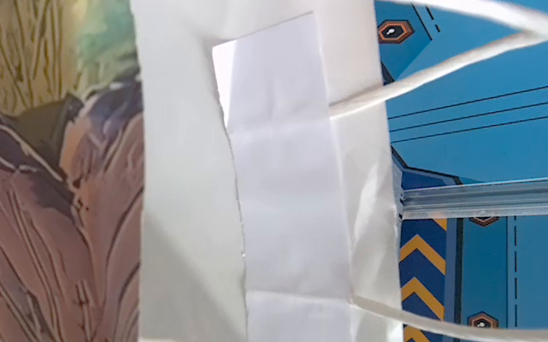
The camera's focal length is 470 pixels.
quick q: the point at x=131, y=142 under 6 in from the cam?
Yes.
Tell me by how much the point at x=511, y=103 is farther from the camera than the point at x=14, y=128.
Approximately 29 in.
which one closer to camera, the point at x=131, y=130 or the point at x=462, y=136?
The point at x=131, y=130.
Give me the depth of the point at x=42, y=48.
Approximately 3 in.
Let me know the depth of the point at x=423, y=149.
Approximately 38 in.
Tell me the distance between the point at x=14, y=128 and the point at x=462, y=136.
Approximately 35 in.
